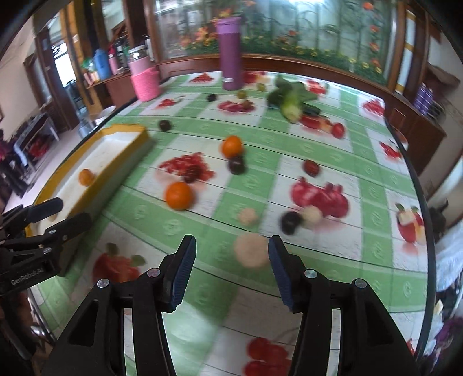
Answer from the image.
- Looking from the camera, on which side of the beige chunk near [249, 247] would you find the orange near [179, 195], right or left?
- left
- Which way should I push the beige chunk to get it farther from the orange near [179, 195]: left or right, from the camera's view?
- right
